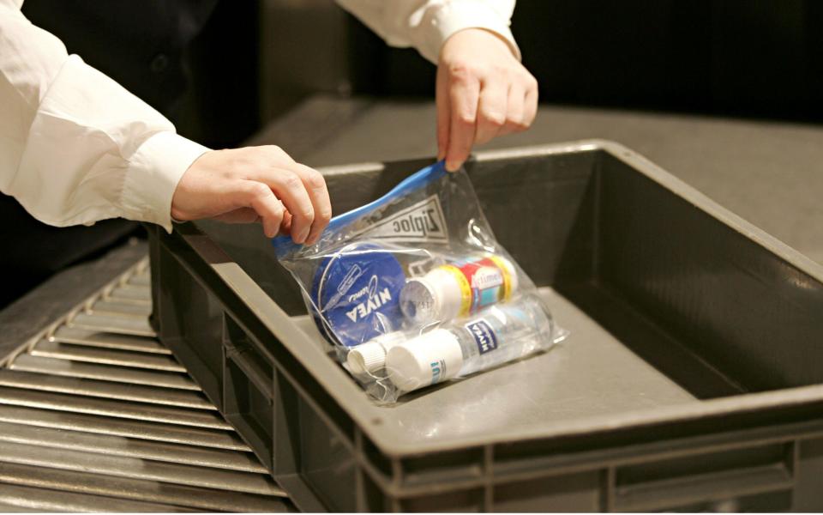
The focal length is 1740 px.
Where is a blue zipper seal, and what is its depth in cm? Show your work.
Location: (361, 211)
Edge pixels: (275, 252), (445, 166)
Size in pixels = sqrt((445 - 275)**2 + (252 - 166)**2) = 191 px
True size ~ 15.6 cm
Depth = focal length * true size / size in pixels = 1740 * 15.6 / 191 = 142.1 cm
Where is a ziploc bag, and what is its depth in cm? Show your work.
Location: (419, 287)
Edge pixels: (275, 246), (558, 331)
Size in pixels = sqrt((558 - 275)**2 + (331 - 246)**2) = 295 px
True size ~ 23.1 cm
Depth = focal length * true size / size in pixels = 1740 * 23.1 / 295 = 136.3 cm
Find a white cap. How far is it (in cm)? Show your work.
Location: (424, 360)
Edge pixels: (388, 373), (459, 347)
Size in pixels = sqrt((459 - 388)**2 + (373 - 347)**2) = 76 px
True size ~ 5.7 cm
Depth = focal length * true size / size in pixels = 1740 * 5.7 / 76 = 130.5 cm
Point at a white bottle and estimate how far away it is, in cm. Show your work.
Location: (471, 344)
Edge pixels: (387, 372), (549, 317)
Size in pixels = sqrt((549 - 387)**2 + (372 - 317)**2) = 171 px
True size ~ 13.1 cm
Depth = focal length * true size / size in pixels = 1740 * 13.1 / 171 = 133.3 cm
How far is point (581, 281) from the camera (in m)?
1.568
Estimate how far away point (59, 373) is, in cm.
136.7
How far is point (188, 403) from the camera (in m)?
1.328
